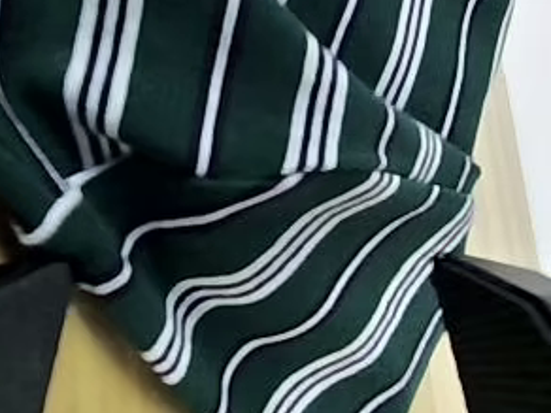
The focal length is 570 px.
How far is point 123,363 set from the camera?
125 mm

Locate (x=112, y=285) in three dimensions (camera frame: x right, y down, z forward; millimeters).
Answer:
(-33, 16, 114)

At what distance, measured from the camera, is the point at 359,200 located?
17.0cm

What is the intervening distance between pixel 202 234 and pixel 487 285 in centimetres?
6.8

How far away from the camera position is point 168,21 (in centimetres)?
11.1

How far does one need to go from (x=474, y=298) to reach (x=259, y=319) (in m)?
0.080

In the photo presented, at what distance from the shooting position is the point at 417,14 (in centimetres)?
19.6

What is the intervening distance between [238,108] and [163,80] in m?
0.020

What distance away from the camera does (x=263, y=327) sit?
0.160 m

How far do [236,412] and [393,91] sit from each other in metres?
0.119

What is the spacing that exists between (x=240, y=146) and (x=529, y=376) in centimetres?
7.5

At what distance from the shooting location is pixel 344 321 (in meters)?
0.183

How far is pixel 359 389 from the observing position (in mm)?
193

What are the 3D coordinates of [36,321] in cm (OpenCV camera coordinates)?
(-3.4, 1.6, 7.8)

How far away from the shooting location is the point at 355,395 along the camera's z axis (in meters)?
0.193

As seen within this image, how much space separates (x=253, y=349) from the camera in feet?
0.523

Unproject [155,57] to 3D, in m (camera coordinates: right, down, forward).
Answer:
(-0.023, -0.029, 0.110)
